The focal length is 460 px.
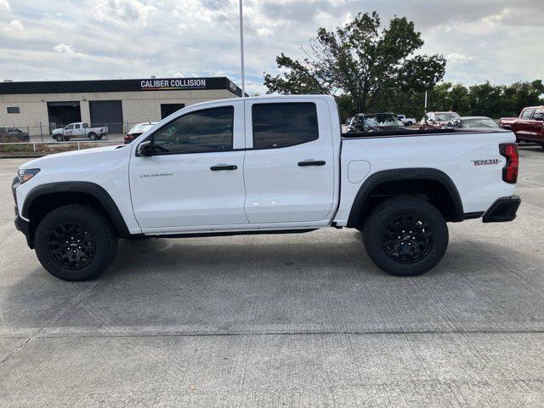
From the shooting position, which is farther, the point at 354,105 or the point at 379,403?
the point at 354,105

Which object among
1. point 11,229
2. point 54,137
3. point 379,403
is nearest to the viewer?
point 379,403

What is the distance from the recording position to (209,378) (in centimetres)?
311

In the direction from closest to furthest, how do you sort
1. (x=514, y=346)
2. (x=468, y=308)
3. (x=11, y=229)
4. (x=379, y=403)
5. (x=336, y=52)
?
(x=379, y=403) < (x=514, y=346) < (x=468, y=308) < (x=11, y=229) < (x=336, y=52)

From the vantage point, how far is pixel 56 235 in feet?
16.2

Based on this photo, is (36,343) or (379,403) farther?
(36,343)

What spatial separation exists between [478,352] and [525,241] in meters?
3.46

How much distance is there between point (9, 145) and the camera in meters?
28.3

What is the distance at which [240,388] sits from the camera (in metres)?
2.98

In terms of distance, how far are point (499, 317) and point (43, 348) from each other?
372 centimetres

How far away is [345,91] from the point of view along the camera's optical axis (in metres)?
24.0

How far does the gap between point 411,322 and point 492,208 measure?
1.78 metres

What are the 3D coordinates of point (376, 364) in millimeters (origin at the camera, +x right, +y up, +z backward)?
(732, -1118, -3229)

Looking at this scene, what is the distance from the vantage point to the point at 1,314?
14.1 ft

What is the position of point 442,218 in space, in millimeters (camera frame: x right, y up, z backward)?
(1773, -155, -4812)

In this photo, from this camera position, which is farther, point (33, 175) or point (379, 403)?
point (33, 175)

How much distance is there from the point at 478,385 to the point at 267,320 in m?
1.71

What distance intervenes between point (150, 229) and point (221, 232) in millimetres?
751

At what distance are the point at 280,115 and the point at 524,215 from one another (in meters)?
5.12

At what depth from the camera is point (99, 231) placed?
4.89m

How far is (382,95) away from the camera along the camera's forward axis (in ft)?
77.0

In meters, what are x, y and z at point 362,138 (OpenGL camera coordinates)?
(0.94, 0.67, -4.78)

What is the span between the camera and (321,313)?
4090mm
